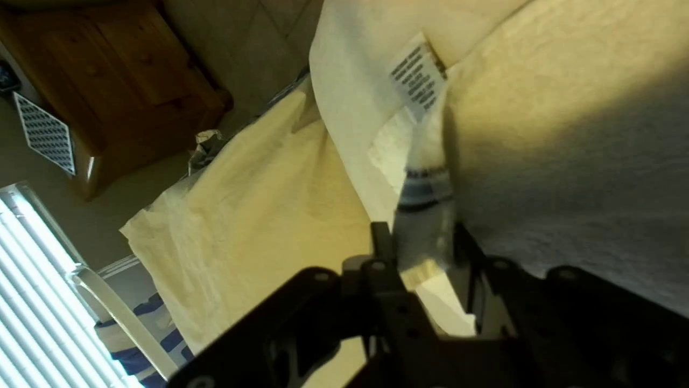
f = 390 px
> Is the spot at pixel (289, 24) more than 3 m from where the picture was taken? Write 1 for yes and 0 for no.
0
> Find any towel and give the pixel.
(538, 135)
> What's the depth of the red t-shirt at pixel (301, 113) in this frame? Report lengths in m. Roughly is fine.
not in this picture
